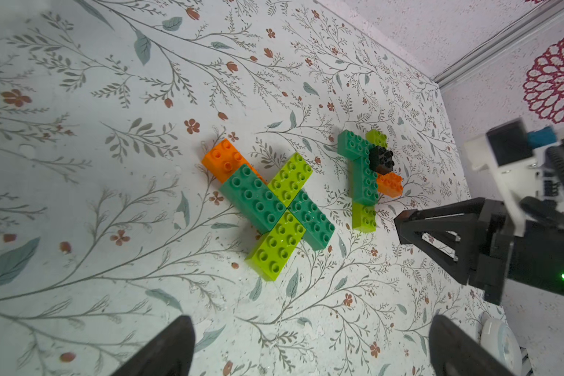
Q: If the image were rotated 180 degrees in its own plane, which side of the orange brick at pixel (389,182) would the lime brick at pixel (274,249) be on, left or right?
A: right
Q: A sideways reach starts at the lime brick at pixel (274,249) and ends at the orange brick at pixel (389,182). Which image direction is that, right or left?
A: right
